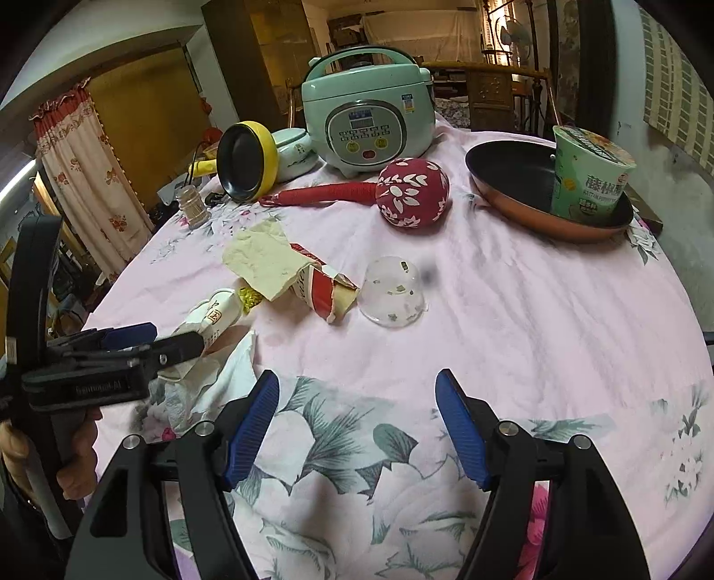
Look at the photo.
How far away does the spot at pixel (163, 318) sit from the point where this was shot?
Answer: around 282 mm
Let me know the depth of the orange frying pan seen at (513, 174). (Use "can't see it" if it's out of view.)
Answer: around 343 mm
